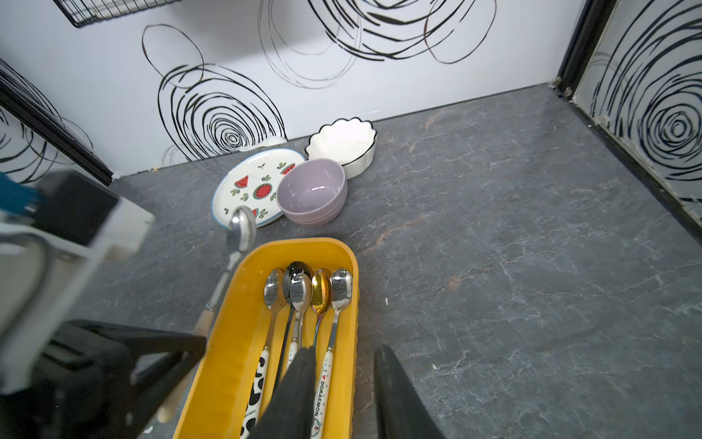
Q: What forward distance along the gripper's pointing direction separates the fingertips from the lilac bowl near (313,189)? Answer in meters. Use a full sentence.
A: In the gripper's forward direction, the gap from the tips to the lilac bowl near (313,189) measures 0.342m.
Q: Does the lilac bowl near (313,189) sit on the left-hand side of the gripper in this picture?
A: yes
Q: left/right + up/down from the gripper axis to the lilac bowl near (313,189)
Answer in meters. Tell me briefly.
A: It's 0.057m to the left and 0.061m down.
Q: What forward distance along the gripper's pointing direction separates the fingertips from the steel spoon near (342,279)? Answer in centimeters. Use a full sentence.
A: The approach-axis offset between the TCP and the steel spoon near (342,279) is 19.2cm.
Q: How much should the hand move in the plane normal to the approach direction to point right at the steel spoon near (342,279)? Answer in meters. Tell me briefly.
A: Move 0.004m to the left and 0.122m down.
